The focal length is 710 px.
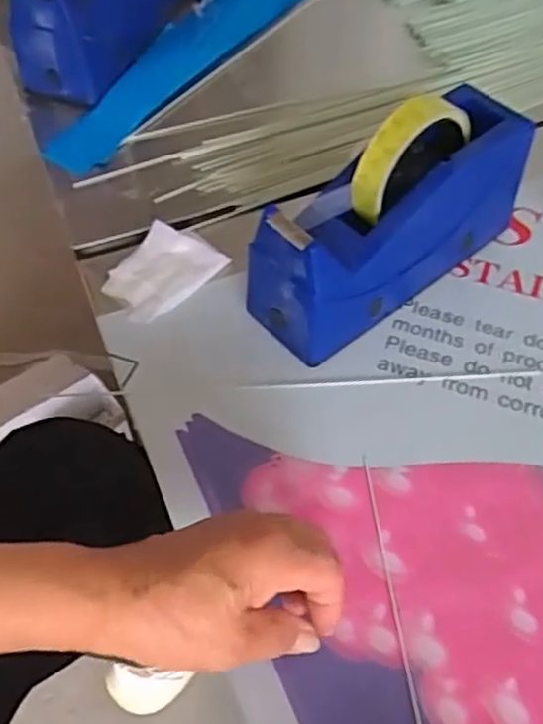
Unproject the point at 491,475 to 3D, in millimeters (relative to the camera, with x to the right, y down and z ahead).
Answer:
(132, 68, 422)

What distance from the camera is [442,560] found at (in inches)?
15.53

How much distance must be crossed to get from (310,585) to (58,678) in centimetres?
54.8

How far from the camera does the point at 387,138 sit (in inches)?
16.70

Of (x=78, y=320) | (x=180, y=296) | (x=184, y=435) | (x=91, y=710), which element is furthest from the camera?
(x=78, y=320)

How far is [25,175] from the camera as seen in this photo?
114.3cm

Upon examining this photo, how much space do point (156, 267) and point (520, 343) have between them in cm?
25.9

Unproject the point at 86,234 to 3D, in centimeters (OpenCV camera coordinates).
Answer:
(-13.8, -9.6, 53.8)

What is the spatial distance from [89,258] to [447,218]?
0.844 feet

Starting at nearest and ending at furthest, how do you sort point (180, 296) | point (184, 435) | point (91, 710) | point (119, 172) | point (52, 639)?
point (52, 639)
point (184, 435)
point (180, 296)
point (119, 172)
point (91, 710)

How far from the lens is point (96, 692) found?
0.759 m

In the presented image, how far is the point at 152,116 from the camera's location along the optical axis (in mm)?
608

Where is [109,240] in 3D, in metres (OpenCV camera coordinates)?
(-0.121, -0.091, 0.535)

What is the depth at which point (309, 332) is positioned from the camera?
0.437m

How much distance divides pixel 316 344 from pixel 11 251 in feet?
2.566

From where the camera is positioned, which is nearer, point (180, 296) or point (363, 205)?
point (363, 205)

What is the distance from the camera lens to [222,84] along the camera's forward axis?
0.638m

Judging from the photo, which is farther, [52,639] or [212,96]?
[212,96]

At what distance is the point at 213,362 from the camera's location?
18.73 inches

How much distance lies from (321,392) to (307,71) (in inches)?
13.56

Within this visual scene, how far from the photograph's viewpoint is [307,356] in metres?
0.458

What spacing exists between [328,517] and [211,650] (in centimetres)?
12.7
